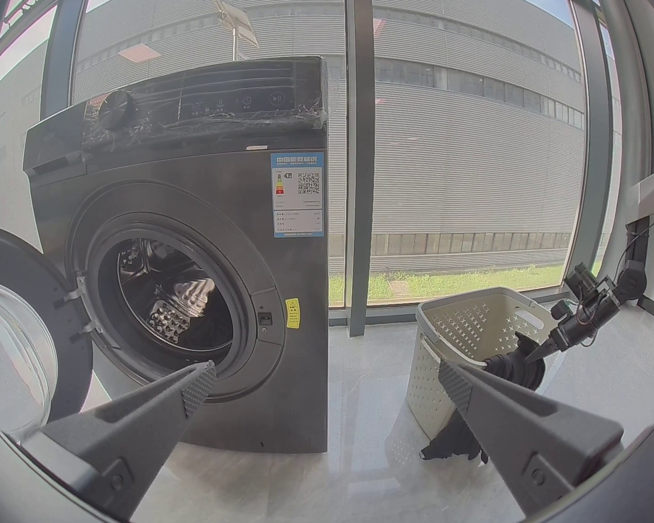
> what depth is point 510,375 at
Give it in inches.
Looks like 16.0 in.
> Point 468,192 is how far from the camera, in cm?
Its depth is about 97.3 cm.
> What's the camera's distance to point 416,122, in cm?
Point 416,122 sits about 84.1 cm away.
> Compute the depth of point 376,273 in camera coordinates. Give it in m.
The camera is 1.106 m from point 376,273.
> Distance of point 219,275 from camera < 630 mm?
Yes
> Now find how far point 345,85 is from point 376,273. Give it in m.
Estimated: 0.816 m.
